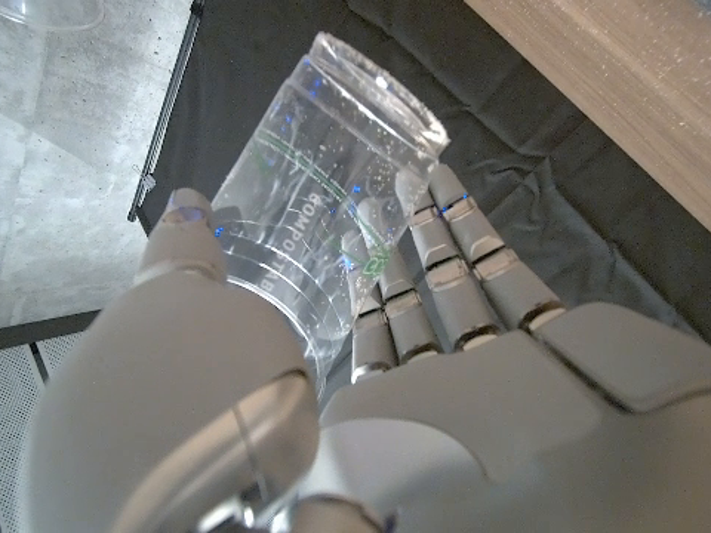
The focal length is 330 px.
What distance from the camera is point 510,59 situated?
16.37 inches

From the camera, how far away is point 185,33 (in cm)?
82.3

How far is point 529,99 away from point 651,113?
0.176 metres

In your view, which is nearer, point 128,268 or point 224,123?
point 224,123

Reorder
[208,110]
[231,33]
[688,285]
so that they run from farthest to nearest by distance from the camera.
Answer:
1. [208,110]
2. [231,33]
3. [688,285]

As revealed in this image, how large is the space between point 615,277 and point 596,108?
0.564 feet

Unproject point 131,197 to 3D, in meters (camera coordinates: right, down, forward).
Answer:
(-0.735, -0.206, 1.110)

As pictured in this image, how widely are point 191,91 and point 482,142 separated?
0.730m

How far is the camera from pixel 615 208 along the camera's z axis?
14.40 inches

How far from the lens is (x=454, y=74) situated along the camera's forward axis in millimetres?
457

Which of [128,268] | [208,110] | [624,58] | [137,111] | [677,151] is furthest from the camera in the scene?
[128,268]

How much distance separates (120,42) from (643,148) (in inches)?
39.86

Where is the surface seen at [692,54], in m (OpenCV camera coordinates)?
(0.176, -0.102, 0.170)

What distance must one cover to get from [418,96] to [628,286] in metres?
0.353

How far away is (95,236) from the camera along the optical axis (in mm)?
1140

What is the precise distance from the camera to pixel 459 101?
0.454 m

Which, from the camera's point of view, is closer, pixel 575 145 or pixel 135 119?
pixel 575 145

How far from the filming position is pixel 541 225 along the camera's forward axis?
1.332 ft

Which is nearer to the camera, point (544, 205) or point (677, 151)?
point (677, 151)

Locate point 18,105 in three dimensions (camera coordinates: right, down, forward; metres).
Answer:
(-0.744, -0.326, 0.761)

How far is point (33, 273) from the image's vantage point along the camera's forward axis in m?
1.099

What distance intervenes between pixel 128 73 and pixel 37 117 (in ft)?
0.717

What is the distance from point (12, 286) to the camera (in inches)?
43.01
